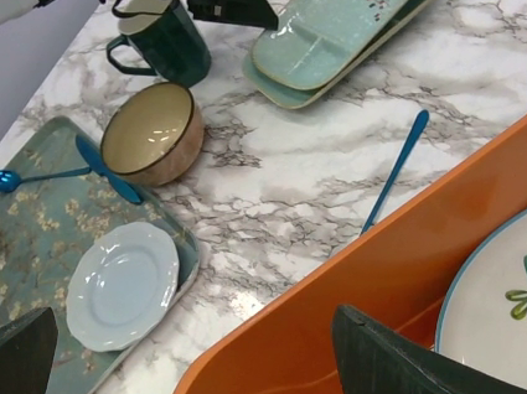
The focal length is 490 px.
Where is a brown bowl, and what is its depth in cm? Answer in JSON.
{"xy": [151, 143], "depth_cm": 61.2}
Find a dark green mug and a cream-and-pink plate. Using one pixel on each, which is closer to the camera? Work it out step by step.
Dark green mug: at (160, 29), depth ≈ 56.8 cm
Cream-and-pink plate: at (523, 307), depth ≈ 27.6 cm
Compare the depths: 27.6 < 56.8
Closer: cream-and-pink plate
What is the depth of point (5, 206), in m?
0.751
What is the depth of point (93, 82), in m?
0.791
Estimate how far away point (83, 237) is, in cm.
61.8
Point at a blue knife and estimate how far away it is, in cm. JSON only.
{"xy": [88, 151], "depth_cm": 69.6}
